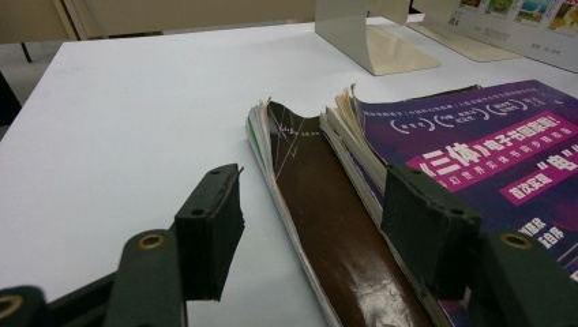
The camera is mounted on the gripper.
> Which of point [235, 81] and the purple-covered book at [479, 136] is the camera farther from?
Point [235, 81]
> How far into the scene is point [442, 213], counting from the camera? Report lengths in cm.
7.1cm
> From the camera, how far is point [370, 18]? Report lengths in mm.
420mm
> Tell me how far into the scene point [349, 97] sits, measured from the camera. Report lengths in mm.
169mm
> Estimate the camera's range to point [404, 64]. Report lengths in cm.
29.8cm
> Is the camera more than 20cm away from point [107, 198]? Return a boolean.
False
